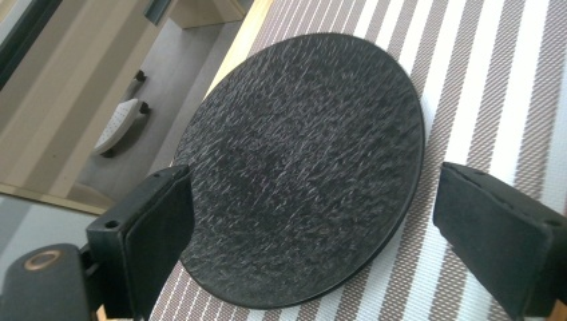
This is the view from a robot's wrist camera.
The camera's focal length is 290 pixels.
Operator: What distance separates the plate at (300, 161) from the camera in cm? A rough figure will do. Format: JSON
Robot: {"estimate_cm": 21}
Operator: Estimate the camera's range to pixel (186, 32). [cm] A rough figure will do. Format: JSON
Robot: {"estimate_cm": 180}
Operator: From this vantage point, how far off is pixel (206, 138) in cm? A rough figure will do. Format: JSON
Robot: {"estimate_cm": 26}
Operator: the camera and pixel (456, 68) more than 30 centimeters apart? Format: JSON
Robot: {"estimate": false}
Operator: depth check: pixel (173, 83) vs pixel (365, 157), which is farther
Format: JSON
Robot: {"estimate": "pixel (173, 83)"}
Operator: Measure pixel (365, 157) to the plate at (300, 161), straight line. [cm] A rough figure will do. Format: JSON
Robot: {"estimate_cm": 5}
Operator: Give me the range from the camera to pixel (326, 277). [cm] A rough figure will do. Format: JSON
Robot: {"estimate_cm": 16}
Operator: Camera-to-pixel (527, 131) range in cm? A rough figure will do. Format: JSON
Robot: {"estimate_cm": 15}
